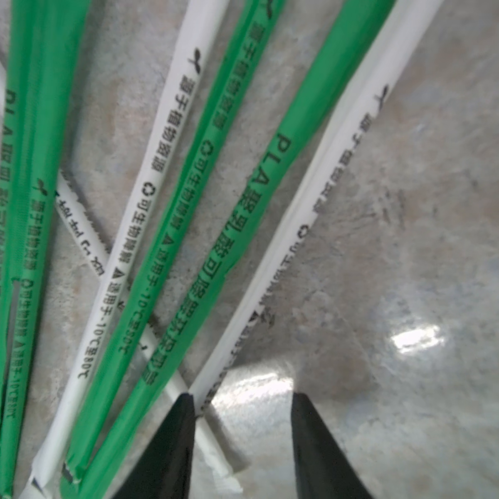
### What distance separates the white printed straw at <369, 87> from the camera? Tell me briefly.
About 2.7 in.

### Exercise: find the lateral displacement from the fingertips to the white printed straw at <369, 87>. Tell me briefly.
Approximately 1.2 in right.

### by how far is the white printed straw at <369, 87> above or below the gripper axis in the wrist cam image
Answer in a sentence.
Nudge it 3.6 in up.

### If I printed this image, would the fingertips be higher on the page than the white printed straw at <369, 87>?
No.

